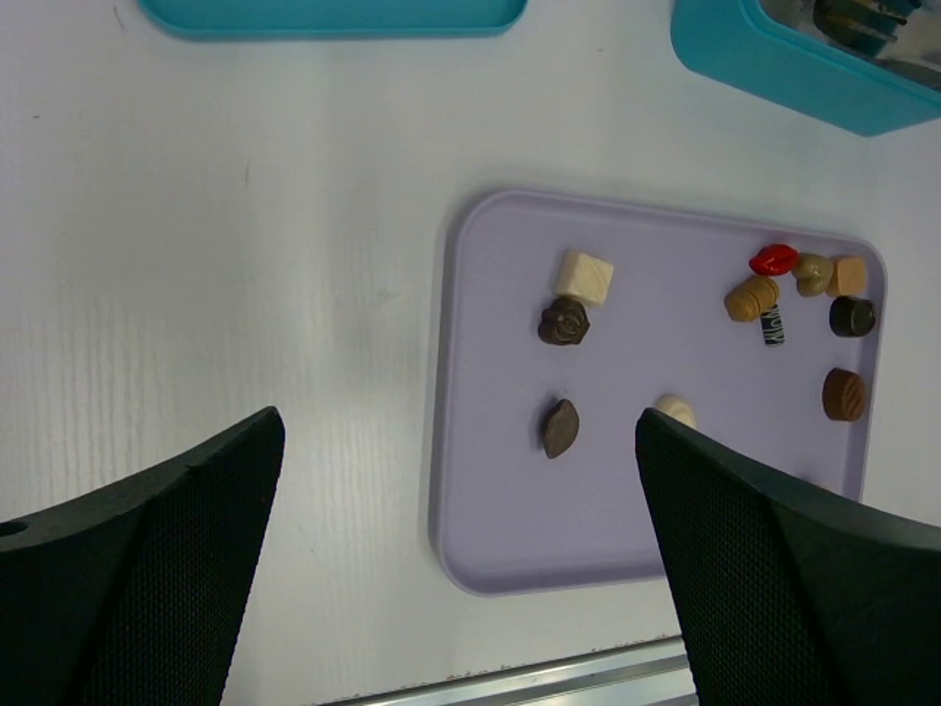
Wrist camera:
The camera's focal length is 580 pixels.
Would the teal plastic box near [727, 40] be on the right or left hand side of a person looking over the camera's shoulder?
right
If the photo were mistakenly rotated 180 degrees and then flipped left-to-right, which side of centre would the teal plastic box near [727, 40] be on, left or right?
right
